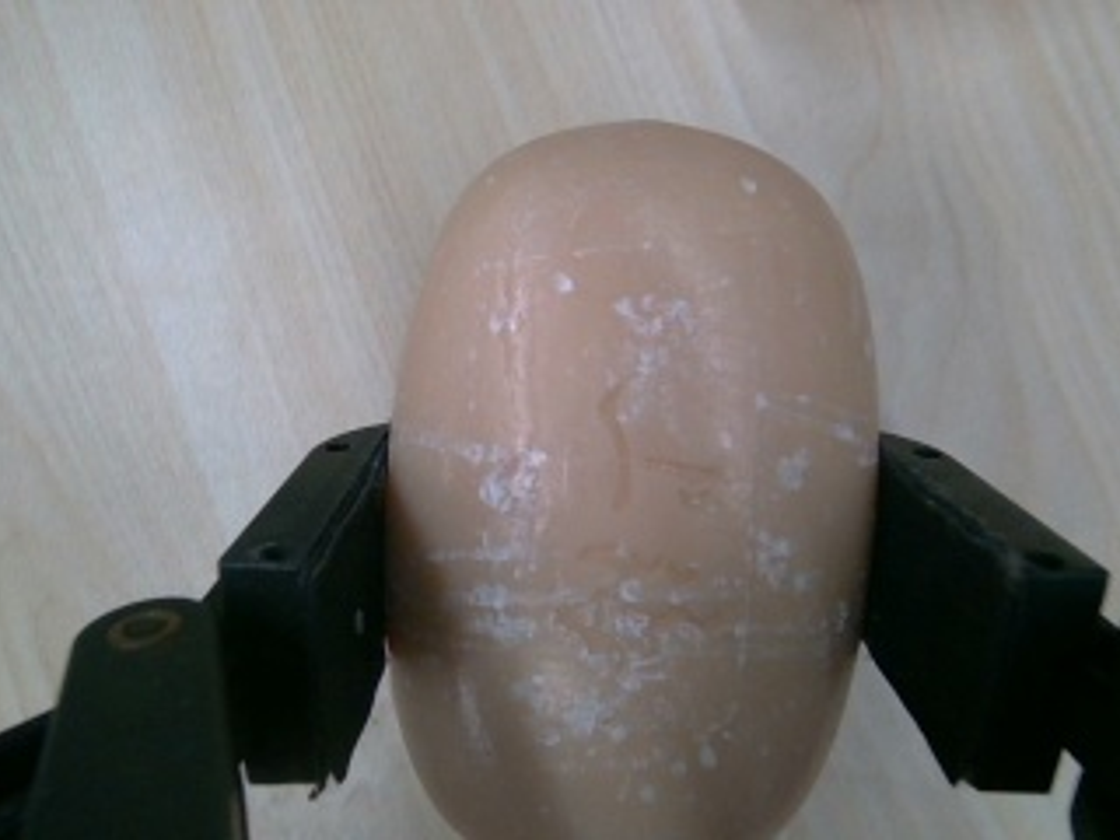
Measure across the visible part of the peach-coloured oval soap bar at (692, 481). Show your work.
Actual size ≈ 5.0 cm
Edges: (390, 481), (873, 481)
Size in pixels = 873 − 390 = 483 px
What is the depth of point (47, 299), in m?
0.144
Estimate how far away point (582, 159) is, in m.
0.077
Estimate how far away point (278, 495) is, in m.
0.077
